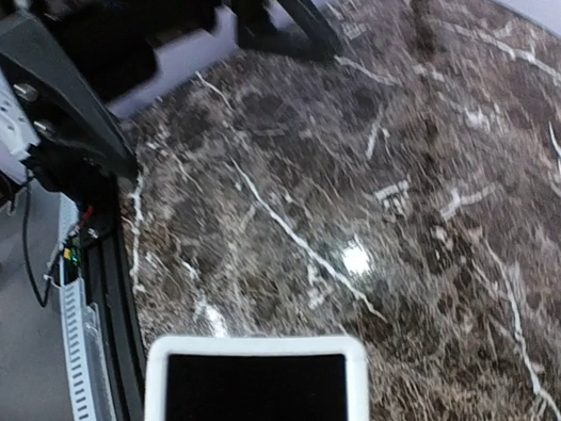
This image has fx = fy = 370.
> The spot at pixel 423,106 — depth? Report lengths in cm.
41.6 centimeters
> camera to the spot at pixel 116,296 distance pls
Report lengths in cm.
41.7 centimeters
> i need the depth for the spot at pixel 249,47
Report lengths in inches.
7.2 inches
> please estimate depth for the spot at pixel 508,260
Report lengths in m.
0.291 meters
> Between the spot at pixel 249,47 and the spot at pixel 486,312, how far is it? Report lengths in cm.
27.8 centimeters
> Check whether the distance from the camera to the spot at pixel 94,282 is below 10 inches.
nope
